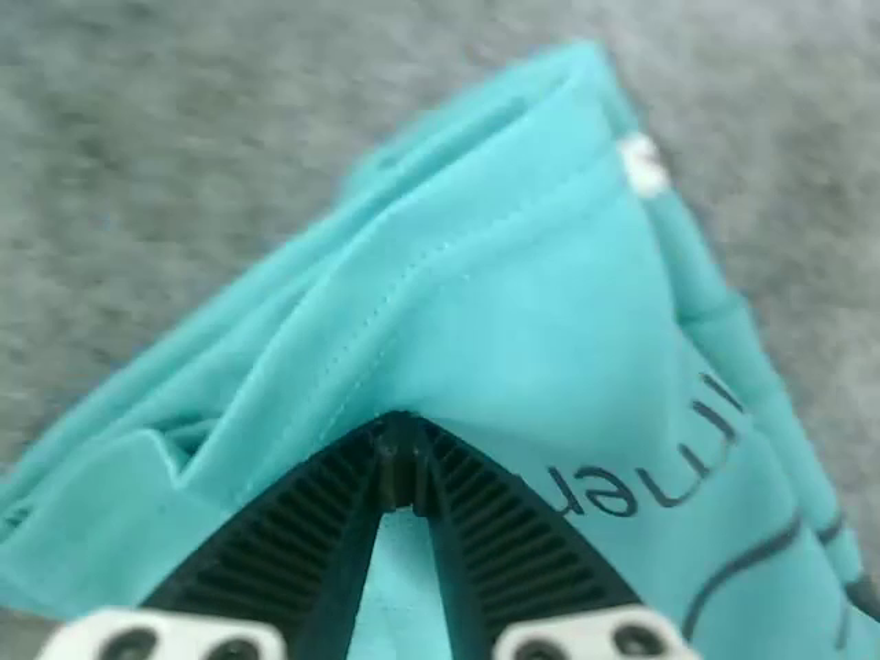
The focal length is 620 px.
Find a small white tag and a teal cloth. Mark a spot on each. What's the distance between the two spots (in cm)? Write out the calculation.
Small white tag: pixel (649, 178), depth: about 12.0 cm
Teal cloth: pixel (490, 288), depth: about 12.1 cm
Offset in the image plane: about 3.7 cm
Depth offset = 12.1 - 12.0 = 0.1 cm
Total distance = sqrt(offset in the image plane^2 + depth offset^2) = sqrt(3.7^2 + 0.1^2) = 3.7 cm
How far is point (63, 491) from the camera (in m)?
0.13
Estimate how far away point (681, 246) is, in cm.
12.6
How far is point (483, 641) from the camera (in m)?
0.08
